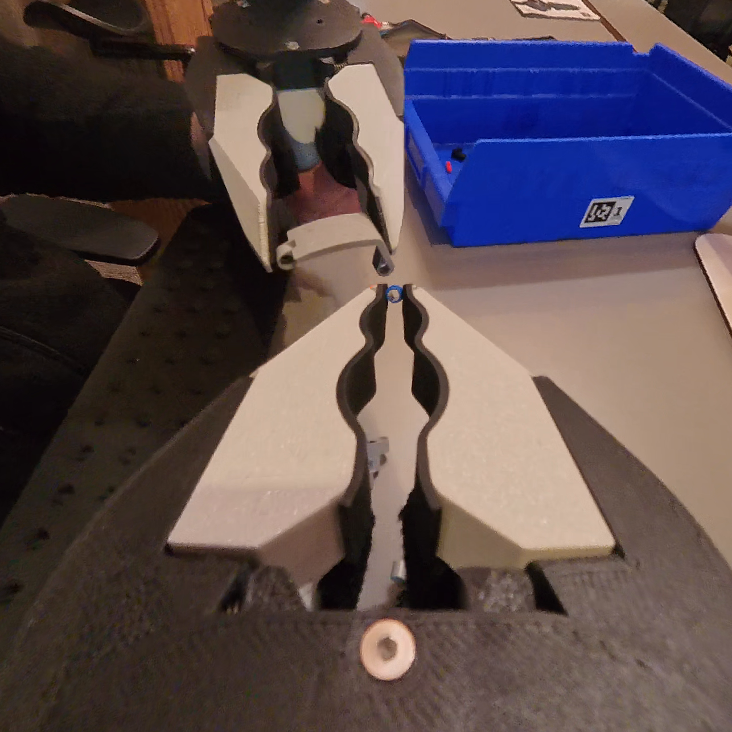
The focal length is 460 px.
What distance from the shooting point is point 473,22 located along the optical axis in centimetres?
85.6

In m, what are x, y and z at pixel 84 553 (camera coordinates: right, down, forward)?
(-0.038, 0.025, 0.067)

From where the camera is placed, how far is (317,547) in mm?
72

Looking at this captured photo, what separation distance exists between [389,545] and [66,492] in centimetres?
16.0

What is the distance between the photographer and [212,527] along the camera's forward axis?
0.226ft

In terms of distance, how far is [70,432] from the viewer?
25.7 centimetres

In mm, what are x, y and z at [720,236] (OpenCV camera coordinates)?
(339, -124, 405)

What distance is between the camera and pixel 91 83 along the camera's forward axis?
0.348 meters

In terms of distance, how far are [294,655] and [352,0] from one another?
1187 millimetres

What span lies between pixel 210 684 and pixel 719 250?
0.504 meters

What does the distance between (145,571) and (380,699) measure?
3.5cm

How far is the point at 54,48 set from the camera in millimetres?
516

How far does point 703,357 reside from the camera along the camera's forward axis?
321mm

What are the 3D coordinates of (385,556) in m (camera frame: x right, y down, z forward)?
(0.012, 0.095, 0.240)

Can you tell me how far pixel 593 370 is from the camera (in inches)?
12.31

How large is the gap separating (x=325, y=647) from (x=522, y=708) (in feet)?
0.068

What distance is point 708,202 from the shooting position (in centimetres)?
38.3
